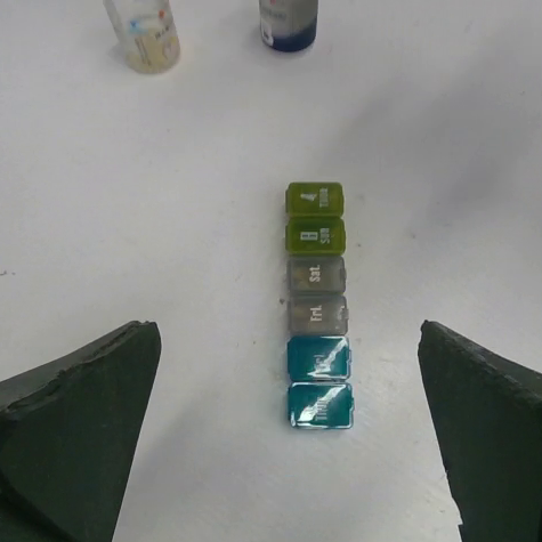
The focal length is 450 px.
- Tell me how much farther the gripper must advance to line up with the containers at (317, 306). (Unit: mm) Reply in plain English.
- In the pointing direction, the distance still to close between the jaws and the containers at (317, 306) is 94 mm.
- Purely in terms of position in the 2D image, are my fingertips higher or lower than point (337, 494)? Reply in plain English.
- The fingertips are higher in the 2D image.
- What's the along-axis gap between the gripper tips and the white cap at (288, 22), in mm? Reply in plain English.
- Along the gripper's pointing direction, the white cap at (288, 22) lies ahead of the fingertips by 319 mm.
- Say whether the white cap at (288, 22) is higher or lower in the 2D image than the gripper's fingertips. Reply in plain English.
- The white cap at (288, 22) is higher in the 2D image.
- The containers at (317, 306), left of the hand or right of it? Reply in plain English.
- To line up with the containers at (317, 306), the gripper must shift right.
